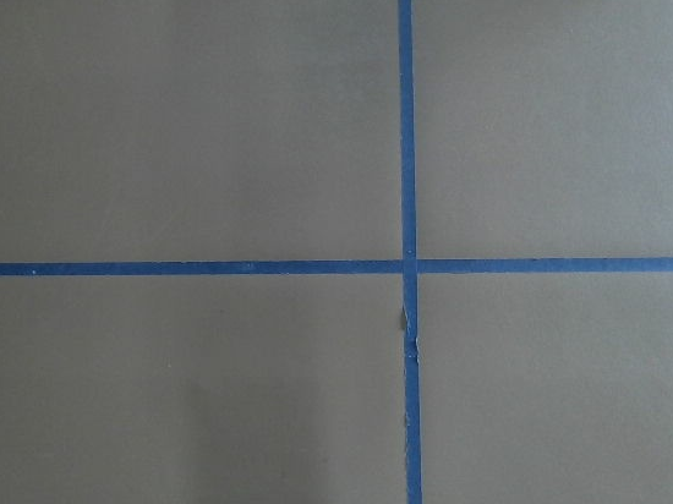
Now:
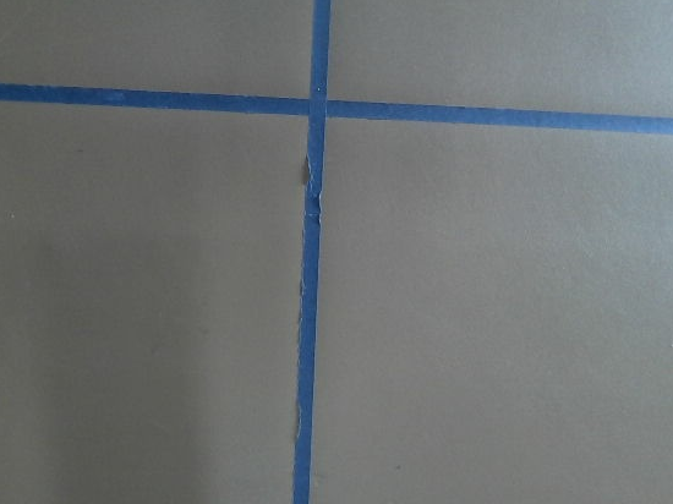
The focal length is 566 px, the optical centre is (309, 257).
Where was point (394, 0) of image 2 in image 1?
[468, 176]
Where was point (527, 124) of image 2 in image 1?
[594, 269]
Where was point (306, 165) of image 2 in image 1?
[403, 314]
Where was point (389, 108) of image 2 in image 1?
[471, 263]
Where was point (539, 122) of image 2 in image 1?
[604, 268]
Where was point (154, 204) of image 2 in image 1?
[280, 352]
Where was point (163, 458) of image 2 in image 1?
out of view
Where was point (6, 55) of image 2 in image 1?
[165, 240]
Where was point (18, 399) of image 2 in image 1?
out of view
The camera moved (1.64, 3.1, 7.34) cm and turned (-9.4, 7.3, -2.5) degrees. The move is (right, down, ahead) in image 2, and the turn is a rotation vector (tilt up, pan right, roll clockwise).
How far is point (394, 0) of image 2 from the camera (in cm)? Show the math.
In image 1: (468, 176)
Lens distortion: small
With the camera's turn undone = (468, 176) rotated by (9.4, -7.3, 2.5) degrees = (402, 87)
Parallax in y = 87 - 0 = 87 px
Pixels from centre = 87 - 257 = -170 px
Depth = (focal length × move down - pixels from centre × move ahead) / parallax = (566 × 3.1 - (-170) × 7.34) / 87 = (1754.6 - (-1247.8)) / 87 = 3002.4 / 87 = 34.5 cm
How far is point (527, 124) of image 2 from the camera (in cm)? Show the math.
In image 1: (594, 269)
Lens distortion: small
With the camera's turn undone = (594, 269) rotated by (9.4, -7.3, 2.5) degrees = (512, 188)
Parallax in y = 188 - 124 = 64 px
Pixels from centre = 188 - 257 = -69 px
Depth = (focal length × move down - pixels from centre × move ahead) / parallax = (566 × 3.1 - (-69) × 7.34) / 64 = (1754.6 - (-506.46)) / 64 = 2261.06 / 64 = 35.3 cm
